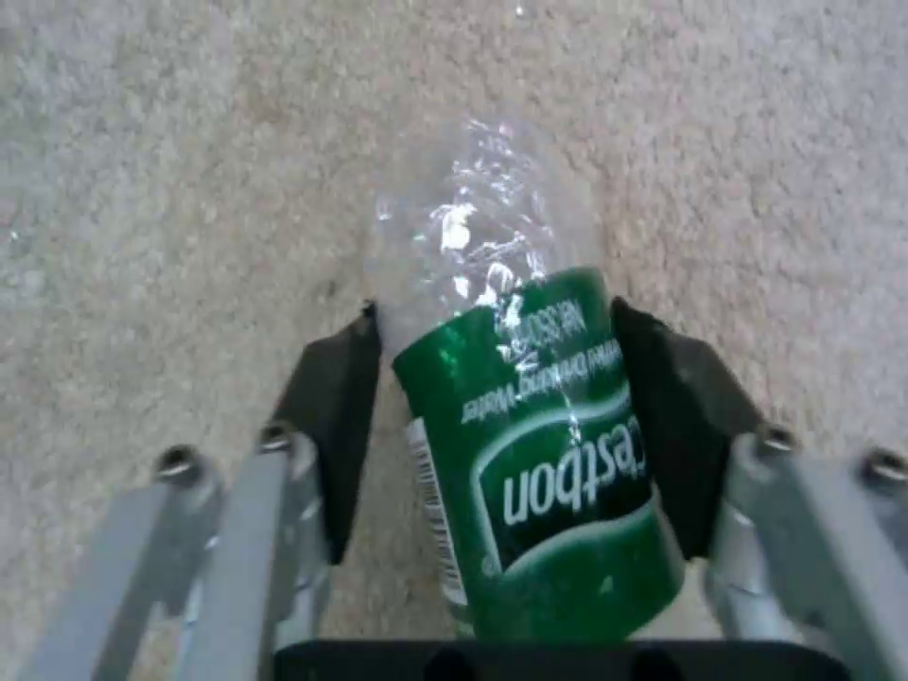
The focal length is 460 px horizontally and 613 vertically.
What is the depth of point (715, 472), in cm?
8.6
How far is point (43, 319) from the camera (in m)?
0.137
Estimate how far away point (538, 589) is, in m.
0.094
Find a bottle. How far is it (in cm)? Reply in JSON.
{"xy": [559, 550], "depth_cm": 9.5}
